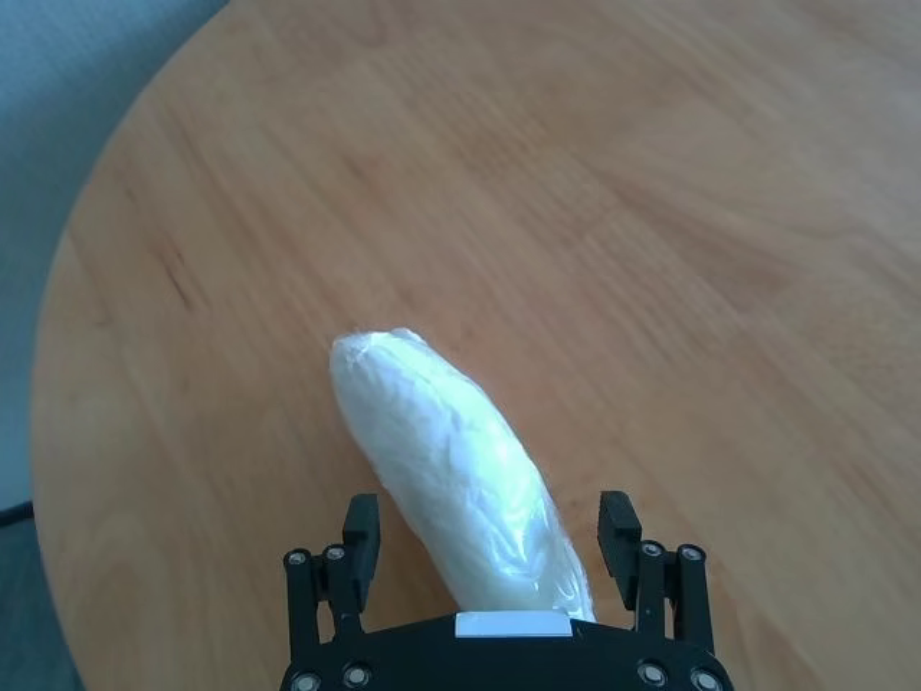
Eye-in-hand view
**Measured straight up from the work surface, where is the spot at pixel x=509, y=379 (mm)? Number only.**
0

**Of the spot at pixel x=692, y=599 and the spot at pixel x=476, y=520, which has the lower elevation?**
spot at pixel x=476, y=520

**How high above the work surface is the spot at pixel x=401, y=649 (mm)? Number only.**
104

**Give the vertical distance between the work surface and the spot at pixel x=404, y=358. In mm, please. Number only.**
45

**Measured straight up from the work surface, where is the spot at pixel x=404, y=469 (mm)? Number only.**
40

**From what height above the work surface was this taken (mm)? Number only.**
218

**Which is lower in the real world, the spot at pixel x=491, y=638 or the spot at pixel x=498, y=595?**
spot at pixel x=498, y=595

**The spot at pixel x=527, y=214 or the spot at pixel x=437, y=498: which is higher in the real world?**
spot at pixel x=437, y=498

